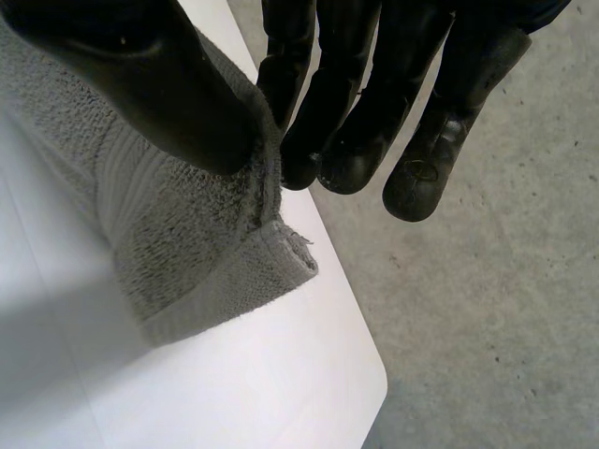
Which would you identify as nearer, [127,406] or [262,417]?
[127,406]

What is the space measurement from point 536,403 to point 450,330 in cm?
17.6

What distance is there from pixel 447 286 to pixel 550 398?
0.241 metres

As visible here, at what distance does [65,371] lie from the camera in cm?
29.4

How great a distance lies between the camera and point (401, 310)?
72.1 cm

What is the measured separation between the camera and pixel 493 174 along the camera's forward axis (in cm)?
61.3

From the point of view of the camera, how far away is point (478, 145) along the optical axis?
0.617m

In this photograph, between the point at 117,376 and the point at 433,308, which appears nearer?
the point at 117,376

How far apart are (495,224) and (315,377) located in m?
0.390

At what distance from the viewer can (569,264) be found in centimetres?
57.9

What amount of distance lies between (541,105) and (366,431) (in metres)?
0.594

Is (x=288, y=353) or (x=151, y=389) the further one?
(x=288, y=353)

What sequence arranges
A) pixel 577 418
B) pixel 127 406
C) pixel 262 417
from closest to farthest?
pixel 127 406 < pixel 262 417 < pixel 577 418

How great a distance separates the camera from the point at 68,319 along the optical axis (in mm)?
313

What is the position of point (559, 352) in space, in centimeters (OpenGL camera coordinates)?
(43.3, -21.6, -60.1)

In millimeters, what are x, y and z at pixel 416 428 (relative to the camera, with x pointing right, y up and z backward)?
(244, -420, -740)

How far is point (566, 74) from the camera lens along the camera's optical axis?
549mm

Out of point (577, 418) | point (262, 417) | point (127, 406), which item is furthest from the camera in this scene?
point (577, 418)

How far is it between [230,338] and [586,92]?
61.5cm

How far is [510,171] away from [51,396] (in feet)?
2.178

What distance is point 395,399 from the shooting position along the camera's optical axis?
754 millimetres

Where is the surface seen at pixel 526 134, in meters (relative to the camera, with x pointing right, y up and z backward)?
(0.367, 0.139, -0.583)

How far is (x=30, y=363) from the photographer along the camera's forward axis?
0.914 ft
